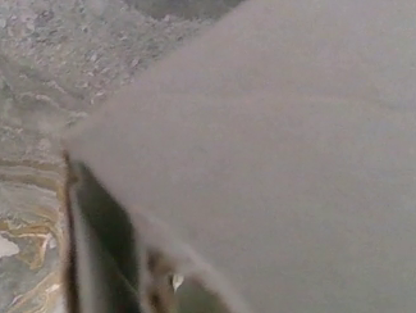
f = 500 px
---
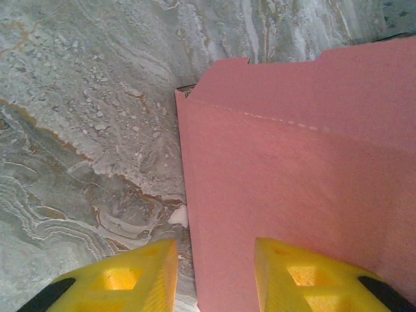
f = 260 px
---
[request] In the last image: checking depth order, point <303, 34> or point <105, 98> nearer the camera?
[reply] Point <105, 98> sits closer.
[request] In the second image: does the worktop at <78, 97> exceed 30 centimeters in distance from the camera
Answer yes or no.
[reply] no
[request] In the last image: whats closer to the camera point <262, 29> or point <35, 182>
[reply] The closer one is point <35, 182>.
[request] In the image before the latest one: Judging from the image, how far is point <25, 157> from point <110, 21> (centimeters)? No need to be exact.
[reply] The distance is about 8 centimeters.
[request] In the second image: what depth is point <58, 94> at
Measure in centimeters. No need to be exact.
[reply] 13 centimeters.
